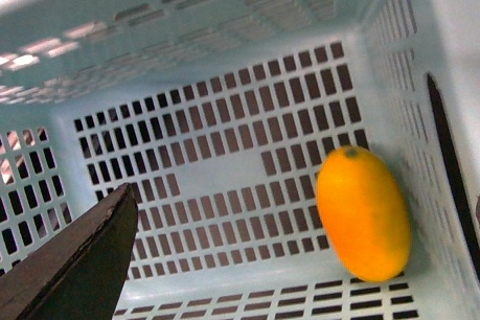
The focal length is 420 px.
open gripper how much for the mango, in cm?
6.6
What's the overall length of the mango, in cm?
10.5
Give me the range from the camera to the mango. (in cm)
30.2
